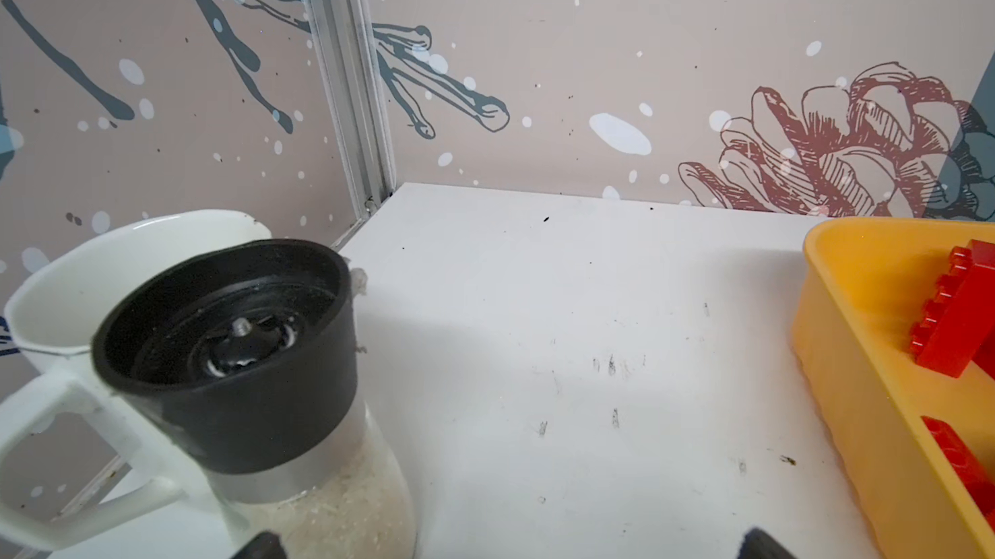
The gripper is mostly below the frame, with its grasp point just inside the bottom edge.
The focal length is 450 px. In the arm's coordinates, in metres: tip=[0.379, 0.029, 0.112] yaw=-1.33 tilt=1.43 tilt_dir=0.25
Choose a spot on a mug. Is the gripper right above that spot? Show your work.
Mug: pixel (47, 315)
Going straight down, the gripper lands: below the picture
Error right in the picture ≈ -0.163 m
Error up in the picture ≈ 0.082 m
Picture right, in the arm's axes = (cos(yaw), sin(yaw)) = (cos(-1.33), sin(-1.33)) = (0.238, -0.971)
Picture up, in the arm's axes = (-sin(yaw), cos(yaw)) = (0.971, 0.238)
Move = error right × picture right + error up × picture up = -0.163 × (0.238, -0.971) + 0.082 × (0.971, 0.238) = (0.041, 0.178) m
New position = tip + move = (0.379, 0.029) + (0.041, 0.178) = (0.420, 0.207) m
Distance to move = √(0.041² + 0.178²) = 0.183 m
Lined up (within 0.02 m)? 0.183 ≥ 0.02, so no
